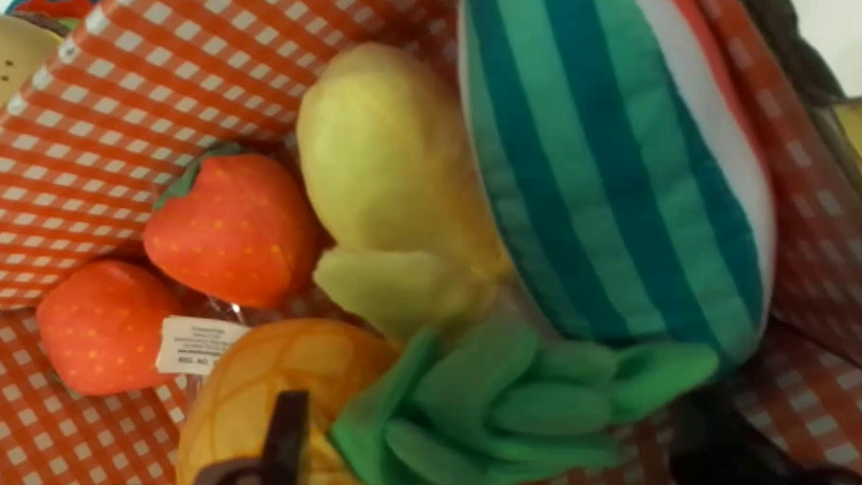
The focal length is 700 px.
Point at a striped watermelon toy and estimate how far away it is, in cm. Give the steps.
Location: (617, 166)
Edge pixels: (483, 176), (768, 176)
Apparent size = 768 - 483 = 285 px
Real size ~ 5.5 cm
Depth = focal length * real size / apparent size = 700 * 5.5 / 285 = 13.5 cm
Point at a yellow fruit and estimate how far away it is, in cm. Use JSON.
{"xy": [396, 155], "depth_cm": 18.2}
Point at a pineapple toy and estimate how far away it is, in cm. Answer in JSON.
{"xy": [280, 366], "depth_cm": 18.9}
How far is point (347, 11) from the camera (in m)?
0.192
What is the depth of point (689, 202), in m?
0.137
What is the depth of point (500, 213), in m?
0.151
